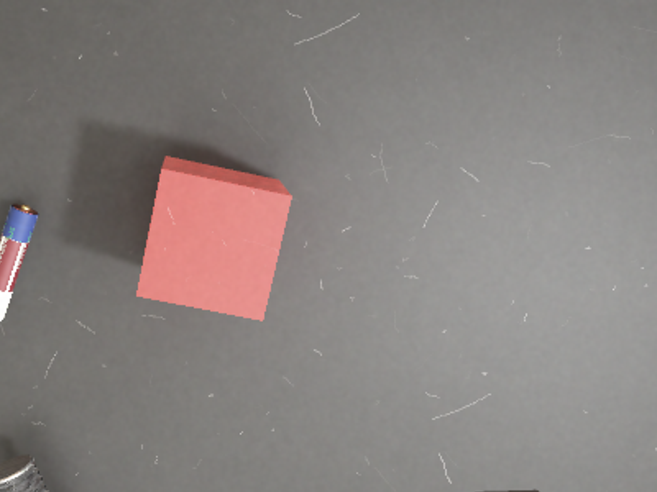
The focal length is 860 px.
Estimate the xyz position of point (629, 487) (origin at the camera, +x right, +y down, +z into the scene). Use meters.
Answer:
(0.127, 0.103, 0.378)

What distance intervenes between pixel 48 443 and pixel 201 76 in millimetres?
158

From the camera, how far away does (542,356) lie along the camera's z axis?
1.180 feet

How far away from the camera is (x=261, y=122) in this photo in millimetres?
324

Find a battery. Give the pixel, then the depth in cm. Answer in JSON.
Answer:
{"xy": [7, 263], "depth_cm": 30.9}

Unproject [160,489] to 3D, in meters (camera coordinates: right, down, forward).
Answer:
(-0.069, 0.101, 0.347)

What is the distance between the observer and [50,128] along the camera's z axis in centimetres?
31.2

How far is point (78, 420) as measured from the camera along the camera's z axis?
1.101 ft

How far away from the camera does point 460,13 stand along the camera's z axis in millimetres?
327

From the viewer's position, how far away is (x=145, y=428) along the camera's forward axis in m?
0.340

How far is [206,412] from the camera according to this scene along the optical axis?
343 millimetres

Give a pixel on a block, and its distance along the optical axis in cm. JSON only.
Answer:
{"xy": [214, 238], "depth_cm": 28.5}

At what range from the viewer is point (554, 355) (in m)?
0.360
